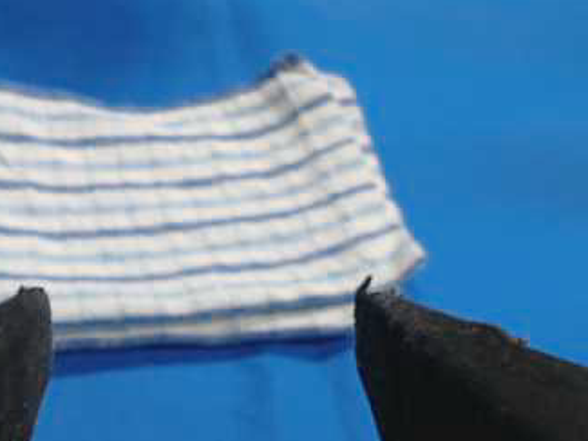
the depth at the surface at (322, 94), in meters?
0.494 meters.
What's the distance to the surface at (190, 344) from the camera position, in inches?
16.0 inches.
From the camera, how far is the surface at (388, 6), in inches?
23.8 inches.
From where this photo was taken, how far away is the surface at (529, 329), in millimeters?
429 millimeters.
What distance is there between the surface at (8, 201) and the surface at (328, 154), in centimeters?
13.1 centimeters.
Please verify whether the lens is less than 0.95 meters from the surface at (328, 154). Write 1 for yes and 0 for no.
1
